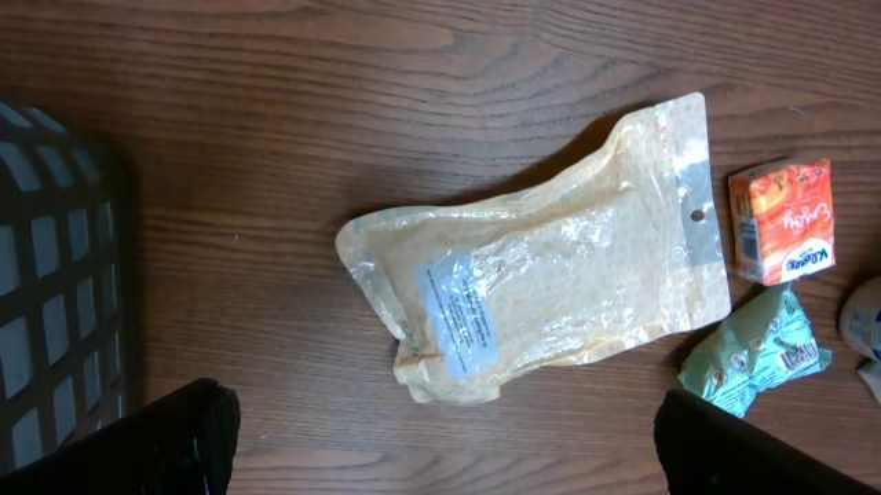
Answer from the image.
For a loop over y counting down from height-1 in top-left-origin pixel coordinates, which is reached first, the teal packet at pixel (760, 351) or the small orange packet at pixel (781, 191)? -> the teal packet
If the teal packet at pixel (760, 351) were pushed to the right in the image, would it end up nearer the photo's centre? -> no
